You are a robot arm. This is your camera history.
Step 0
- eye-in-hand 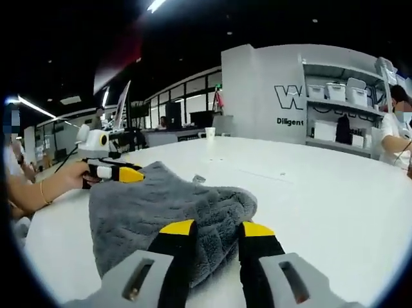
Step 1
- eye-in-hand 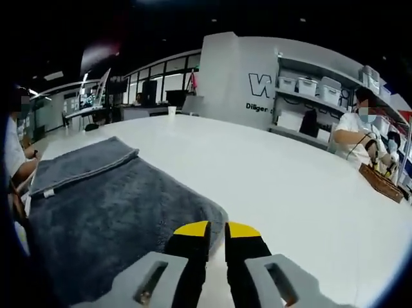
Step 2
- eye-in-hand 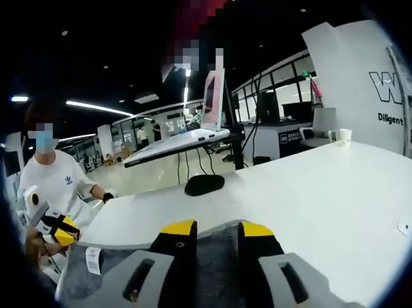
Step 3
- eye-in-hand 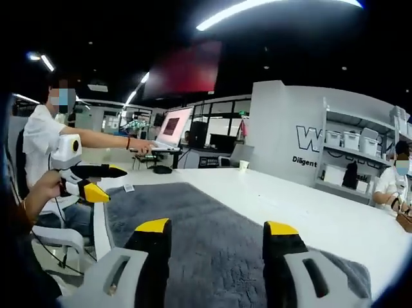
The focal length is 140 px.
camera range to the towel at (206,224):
29.7 cm
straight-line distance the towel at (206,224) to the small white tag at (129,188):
27.6 cm
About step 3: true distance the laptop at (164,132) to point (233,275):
86.8 cm
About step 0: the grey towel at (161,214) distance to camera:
13.4 cm
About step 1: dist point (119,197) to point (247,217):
19.6 cm
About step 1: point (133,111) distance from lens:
236.1 cm
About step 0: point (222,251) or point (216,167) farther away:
point (216,167)
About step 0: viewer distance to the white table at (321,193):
20.1 cm
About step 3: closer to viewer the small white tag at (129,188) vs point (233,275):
point (233,275)
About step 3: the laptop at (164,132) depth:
85.6 cm
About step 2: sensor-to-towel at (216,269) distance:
11.5 cm
